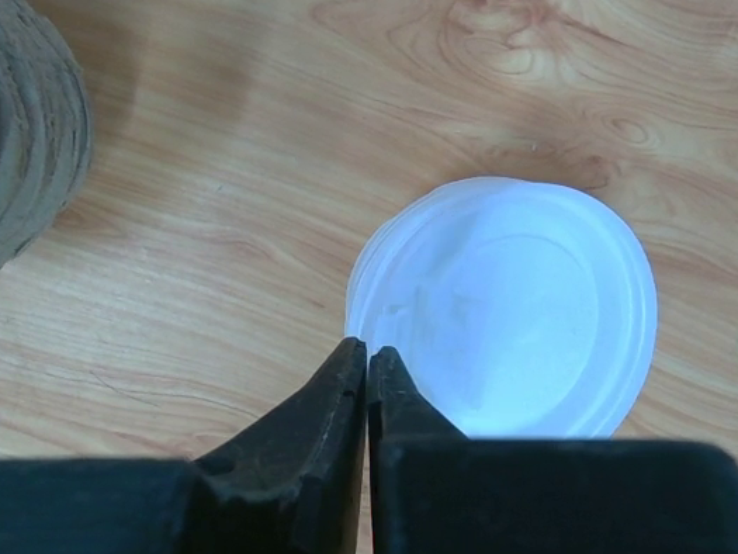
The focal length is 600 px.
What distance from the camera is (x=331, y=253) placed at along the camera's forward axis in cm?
21.0

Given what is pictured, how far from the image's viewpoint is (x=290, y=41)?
192mm

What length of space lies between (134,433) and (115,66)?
132 mm

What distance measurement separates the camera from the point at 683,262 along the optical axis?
20.6cm

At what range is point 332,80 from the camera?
19.5 centimetres

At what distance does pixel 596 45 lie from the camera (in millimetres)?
189

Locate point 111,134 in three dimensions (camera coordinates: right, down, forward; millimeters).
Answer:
(-85, -47, 202)

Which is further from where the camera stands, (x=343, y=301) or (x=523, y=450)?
(x=343, y=301)

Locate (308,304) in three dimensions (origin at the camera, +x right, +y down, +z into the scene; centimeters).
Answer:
(-2.1, 1.0, 21.5)

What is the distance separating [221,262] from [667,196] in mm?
155

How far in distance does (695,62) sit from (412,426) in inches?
6.56

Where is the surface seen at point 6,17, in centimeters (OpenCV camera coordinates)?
(-8.1, -5.8, 13.7)

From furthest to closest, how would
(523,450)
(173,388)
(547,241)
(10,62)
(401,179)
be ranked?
(173,388) → (401,179) → (547,241) → (10,62) → (523,450)

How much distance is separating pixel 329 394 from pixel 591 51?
147 millimetres

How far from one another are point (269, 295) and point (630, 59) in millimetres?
144

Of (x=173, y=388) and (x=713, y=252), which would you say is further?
(x=173, y=388)

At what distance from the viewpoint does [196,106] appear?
199mm

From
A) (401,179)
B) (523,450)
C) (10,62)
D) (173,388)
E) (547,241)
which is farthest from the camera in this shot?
(173,388)

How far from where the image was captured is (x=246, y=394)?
226 millimetres

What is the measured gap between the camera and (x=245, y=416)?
22.8cm

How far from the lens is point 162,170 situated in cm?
20.5

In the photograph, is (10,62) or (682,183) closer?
(10,62)
